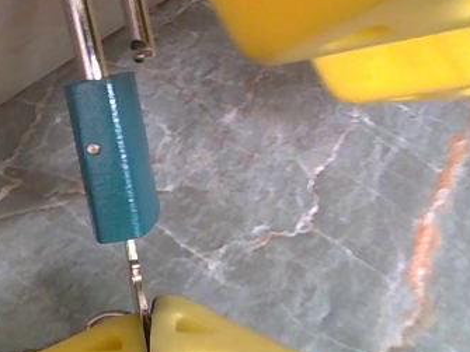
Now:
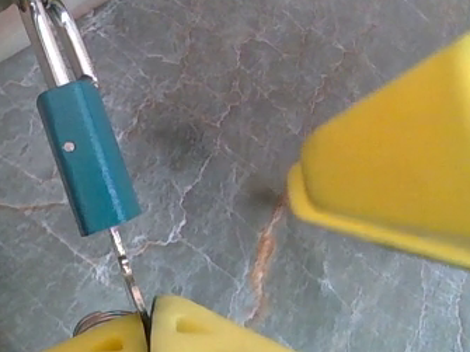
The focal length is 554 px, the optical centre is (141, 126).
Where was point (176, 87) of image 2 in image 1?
hidden
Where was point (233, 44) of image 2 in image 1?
hidden
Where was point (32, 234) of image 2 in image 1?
hidden
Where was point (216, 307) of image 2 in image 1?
[363, 311]
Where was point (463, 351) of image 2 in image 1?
out of view
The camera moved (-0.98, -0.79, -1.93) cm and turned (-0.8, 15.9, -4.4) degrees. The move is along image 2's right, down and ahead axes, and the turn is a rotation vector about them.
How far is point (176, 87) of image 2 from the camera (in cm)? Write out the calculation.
Match in image 1: hidden, so can't triangulate
Estimated depth ≈ 18.2 cm
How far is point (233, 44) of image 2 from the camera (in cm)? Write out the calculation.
Match in image 1: hidden, so can't triangulate
Estimated depth ≈ 20.7 cm
